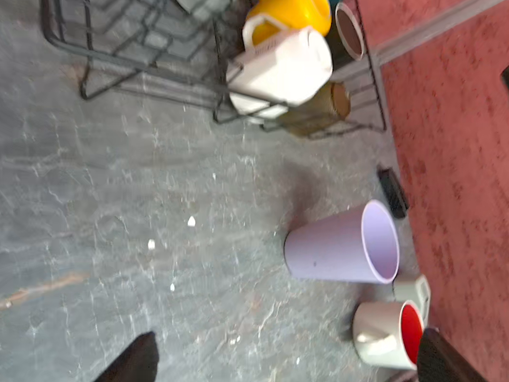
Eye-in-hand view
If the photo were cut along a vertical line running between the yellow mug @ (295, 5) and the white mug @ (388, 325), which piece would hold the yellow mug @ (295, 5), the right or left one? left
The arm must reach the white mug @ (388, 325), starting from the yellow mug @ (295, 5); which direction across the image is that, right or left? right
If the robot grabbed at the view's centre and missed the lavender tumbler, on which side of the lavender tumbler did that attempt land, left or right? left
